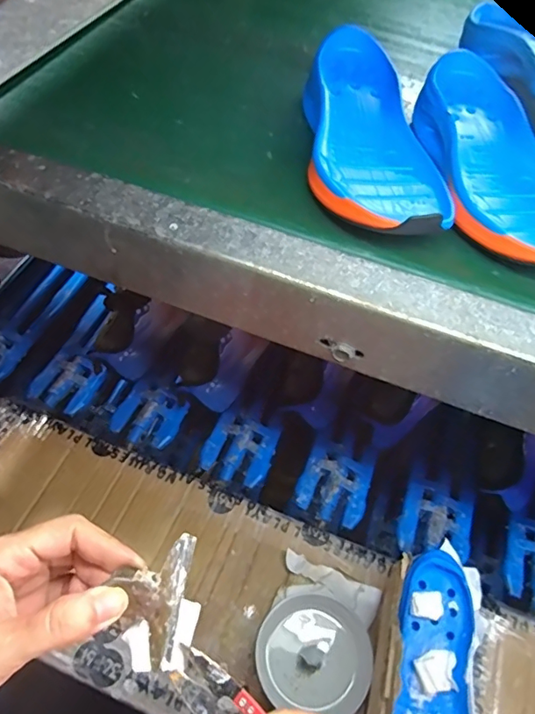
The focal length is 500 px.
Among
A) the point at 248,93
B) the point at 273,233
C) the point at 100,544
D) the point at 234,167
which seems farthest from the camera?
the point at 248,93

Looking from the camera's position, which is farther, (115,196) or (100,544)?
(115,196)

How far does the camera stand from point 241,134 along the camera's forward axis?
1.351ft

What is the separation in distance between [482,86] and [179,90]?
10.35 inches

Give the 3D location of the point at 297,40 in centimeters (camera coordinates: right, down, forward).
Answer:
(3.1, -32.6, 51.4)

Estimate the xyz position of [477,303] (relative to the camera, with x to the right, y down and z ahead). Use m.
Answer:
(0.138, -0.035, 0.327)

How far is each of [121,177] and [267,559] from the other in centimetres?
44.2

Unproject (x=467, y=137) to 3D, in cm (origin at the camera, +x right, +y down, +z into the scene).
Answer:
(15.9, -17.5, 39.7)

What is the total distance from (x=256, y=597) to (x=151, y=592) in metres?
0.358

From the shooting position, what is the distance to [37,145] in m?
0.382

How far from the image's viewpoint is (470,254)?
13.88 inches

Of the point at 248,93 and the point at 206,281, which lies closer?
the point at 206,281

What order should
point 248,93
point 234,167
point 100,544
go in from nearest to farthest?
point 100,544
point 234,167
point 248,93

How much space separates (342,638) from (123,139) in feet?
1.662

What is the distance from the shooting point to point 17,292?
83.6 centimetres

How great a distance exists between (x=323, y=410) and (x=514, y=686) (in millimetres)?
374

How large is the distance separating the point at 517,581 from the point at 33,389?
2.341 ft

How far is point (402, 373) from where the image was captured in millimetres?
366

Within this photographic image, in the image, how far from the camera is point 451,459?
0.701 meters

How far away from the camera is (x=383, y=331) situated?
13.13 inches

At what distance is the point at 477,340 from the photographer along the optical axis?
0.313m

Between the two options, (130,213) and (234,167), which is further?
(234,167)

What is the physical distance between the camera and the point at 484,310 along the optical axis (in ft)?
1.064
